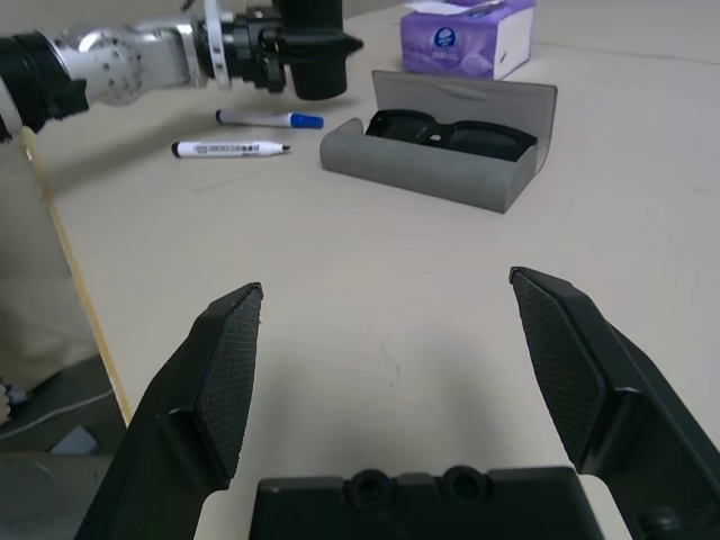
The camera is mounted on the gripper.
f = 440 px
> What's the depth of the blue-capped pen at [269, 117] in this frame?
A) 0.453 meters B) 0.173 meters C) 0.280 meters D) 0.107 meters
A
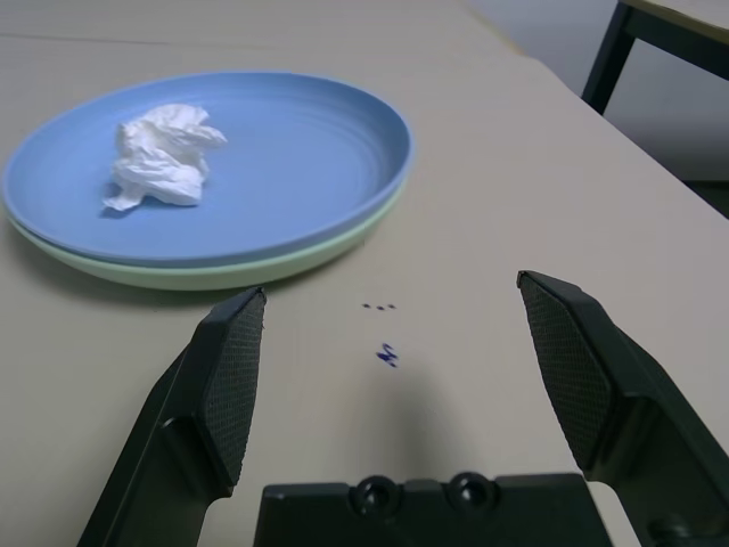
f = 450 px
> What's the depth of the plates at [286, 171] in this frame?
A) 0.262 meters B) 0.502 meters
A
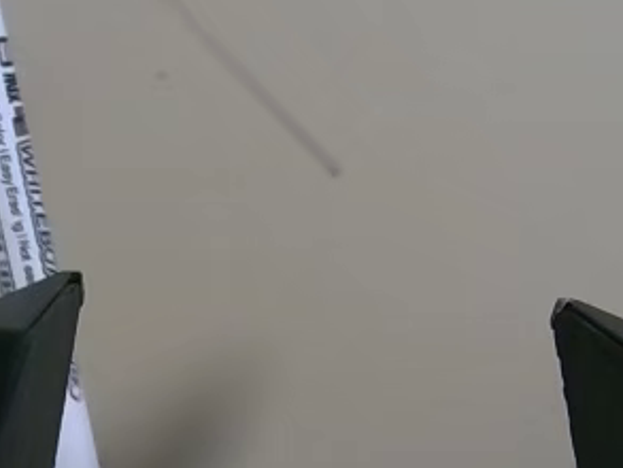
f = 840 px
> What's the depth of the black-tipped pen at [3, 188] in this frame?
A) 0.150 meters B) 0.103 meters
A
